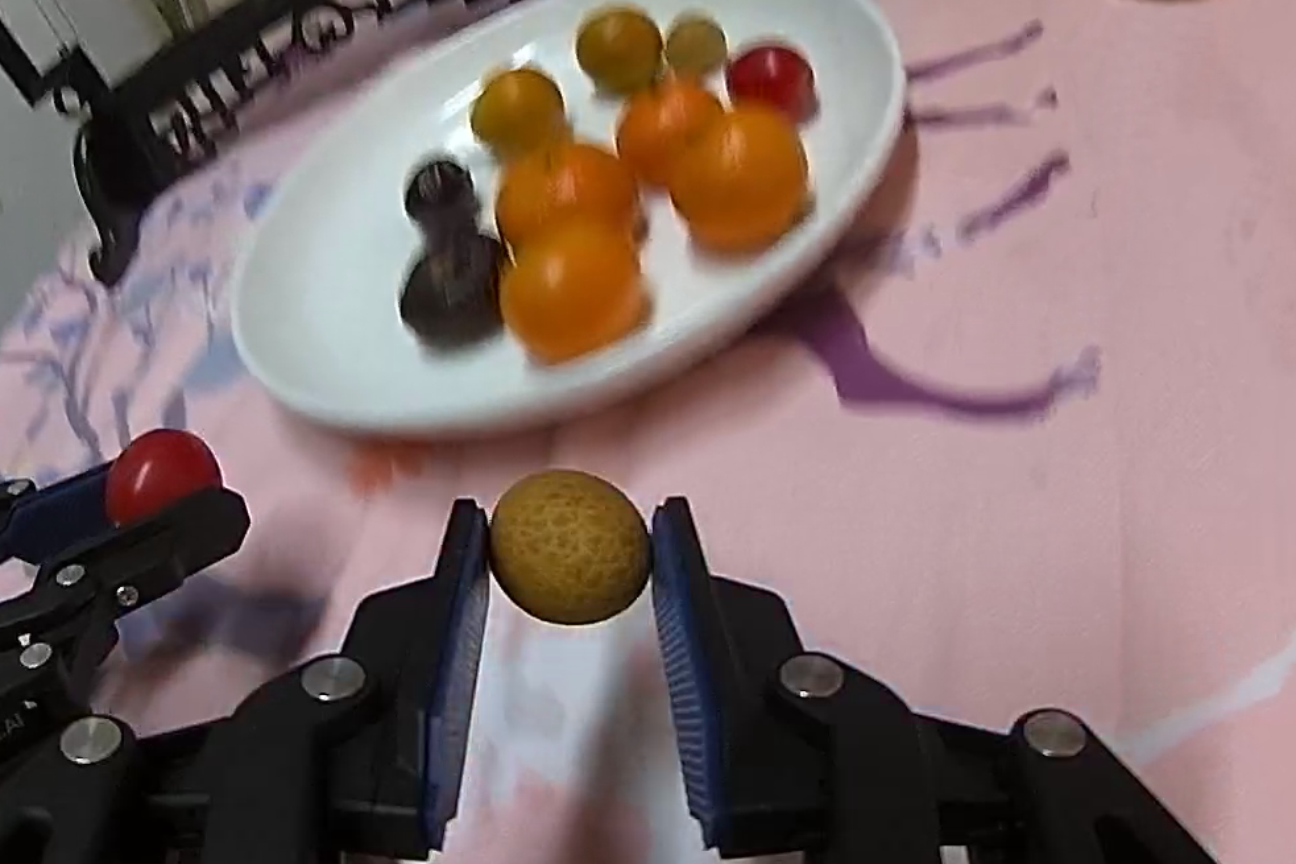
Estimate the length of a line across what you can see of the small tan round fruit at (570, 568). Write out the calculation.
Physical size: about 2.5 cm
Edges: (570, 471), (570, 628)
Size in the image = 628 - 471 = 157 px
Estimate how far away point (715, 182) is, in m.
0.215
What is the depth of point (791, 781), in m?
0.066
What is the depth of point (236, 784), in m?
0.059
